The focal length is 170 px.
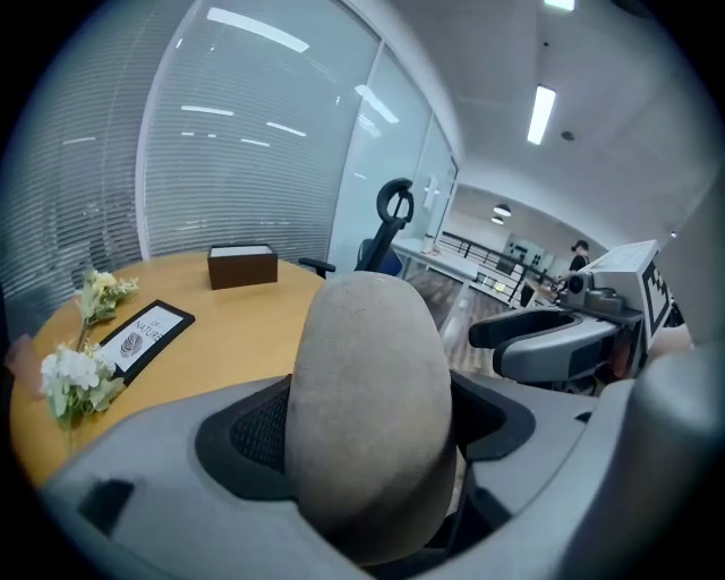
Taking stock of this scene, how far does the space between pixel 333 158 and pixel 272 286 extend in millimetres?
928

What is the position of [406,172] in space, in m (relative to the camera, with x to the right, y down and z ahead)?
(0.398, -1.238, 1.566)

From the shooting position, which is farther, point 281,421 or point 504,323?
point 504,323

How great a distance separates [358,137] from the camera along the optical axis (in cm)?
94.6

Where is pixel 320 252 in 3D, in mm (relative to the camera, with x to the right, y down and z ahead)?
(-352, -283, 1211)

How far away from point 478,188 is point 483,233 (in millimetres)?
1263

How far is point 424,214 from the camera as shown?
2.407m

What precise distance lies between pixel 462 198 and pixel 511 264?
6.440ft

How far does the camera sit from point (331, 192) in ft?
3.399

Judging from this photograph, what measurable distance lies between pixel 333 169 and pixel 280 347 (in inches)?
43.57

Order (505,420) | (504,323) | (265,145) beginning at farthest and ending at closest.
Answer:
(265,145)
(504,323)
(505,420)

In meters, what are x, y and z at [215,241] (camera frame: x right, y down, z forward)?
(-0.726, -0.233, 0.641)

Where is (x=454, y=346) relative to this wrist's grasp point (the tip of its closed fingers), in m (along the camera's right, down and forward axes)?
(0.888, 0.522, 1.505)

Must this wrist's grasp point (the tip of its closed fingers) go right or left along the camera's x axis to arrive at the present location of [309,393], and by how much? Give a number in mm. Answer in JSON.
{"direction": "left", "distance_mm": 34}

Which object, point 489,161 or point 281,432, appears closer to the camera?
point 281,432

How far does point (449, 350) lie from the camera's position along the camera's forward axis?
153.2 centimetres

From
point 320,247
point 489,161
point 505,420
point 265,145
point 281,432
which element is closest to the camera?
point 505,420

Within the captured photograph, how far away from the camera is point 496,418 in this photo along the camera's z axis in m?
0.050

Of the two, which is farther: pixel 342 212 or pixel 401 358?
pixel 342 212

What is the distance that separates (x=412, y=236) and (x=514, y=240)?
116.04 inches

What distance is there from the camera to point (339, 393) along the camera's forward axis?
6.7cm

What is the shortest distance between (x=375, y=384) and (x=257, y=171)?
3.276 feet

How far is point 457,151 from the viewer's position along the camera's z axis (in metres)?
2.261

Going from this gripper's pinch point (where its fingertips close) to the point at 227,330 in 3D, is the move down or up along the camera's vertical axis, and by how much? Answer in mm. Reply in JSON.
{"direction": "down", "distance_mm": 30}

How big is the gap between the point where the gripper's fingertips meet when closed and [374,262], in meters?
0.424

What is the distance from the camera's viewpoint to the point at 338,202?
111.6 cm

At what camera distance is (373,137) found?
1033 millimetres
